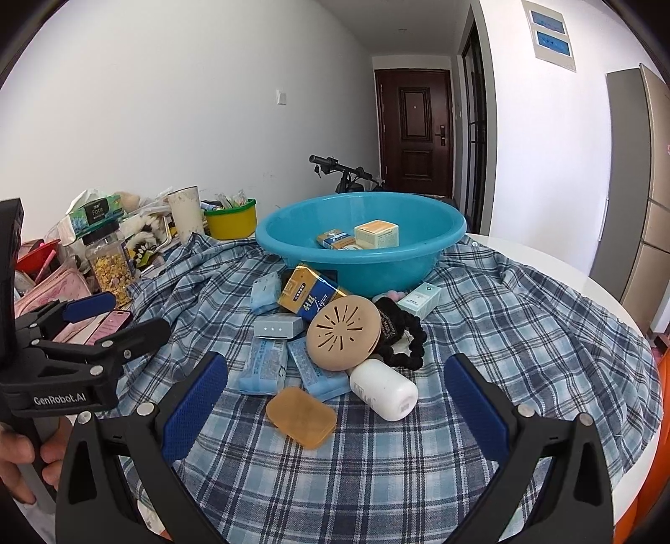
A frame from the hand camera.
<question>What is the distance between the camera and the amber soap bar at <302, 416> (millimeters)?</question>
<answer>~203 mm</answer>
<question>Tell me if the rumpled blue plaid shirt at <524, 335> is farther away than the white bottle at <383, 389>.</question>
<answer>yes</answer>
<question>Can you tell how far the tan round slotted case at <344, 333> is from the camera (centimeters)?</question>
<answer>~24.4 cm</answer>
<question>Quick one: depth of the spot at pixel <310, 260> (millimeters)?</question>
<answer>~293 mm</answer>
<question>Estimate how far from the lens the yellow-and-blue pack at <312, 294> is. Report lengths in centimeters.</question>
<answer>~29.6 cm</answer>
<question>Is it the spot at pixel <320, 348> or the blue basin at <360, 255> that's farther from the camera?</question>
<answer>the blue basin at <360, 255></answer>
